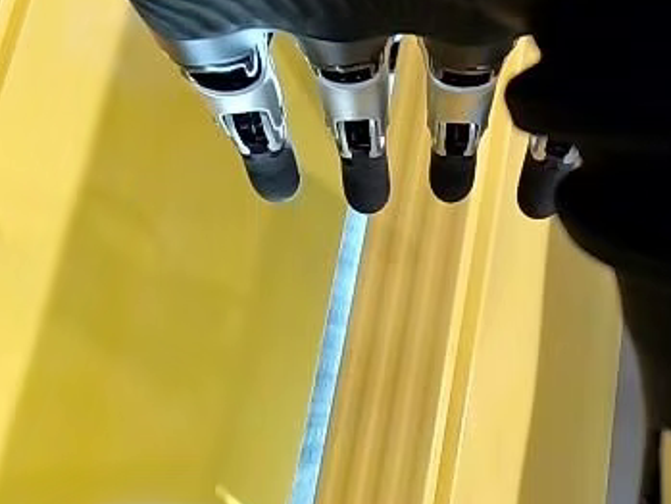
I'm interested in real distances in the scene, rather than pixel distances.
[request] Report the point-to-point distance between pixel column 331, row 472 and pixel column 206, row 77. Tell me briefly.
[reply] Somewhere around 10.5 cm.
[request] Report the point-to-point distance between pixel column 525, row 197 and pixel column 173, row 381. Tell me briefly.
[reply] Somewhere around 36.9 cm.
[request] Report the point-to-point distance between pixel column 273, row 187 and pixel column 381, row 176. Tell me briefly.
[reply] Somewhere around 2.9 cm.
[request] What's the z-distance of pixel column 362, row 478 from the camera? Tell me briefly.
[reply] Estimated at 15.8 cm.
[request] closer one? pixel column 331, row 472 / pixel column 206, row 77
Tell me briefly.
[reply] Pixel column 206, row 77, it seems.
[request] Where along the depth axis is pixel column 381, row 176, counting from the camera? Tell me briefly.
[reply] Approximately 16.5 cm.
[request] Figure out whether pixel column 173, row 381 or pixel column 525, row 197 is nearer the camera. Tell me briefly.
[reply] Looks like pixel column 525, row 197.
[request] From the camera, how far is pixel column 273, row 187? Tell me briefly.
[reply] Pixel column 273, row 187 sits about 16.2 cm away.
